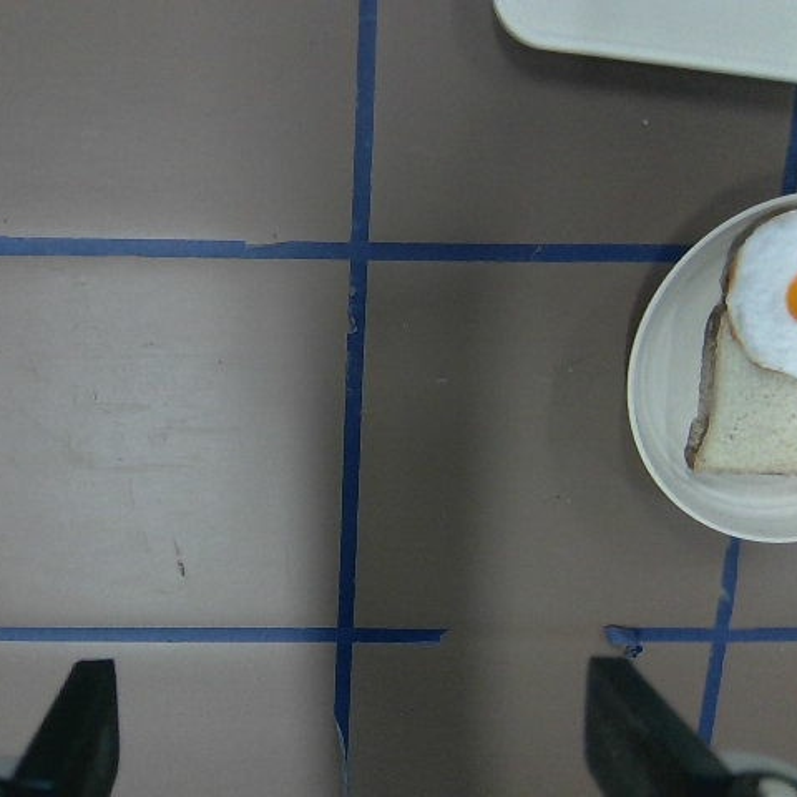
<question>With pixel x growing to the right, is the bread slice at 751,427's x-coordinate larger or smaller than the gripper's in the camera image?</question>
<answer>larger</answer>
<question>To approach the bread slice at 751,427 from its side facing toward the gripper, should you come in from the left or right, in the camera's view?</question>
<answer>left</answer>
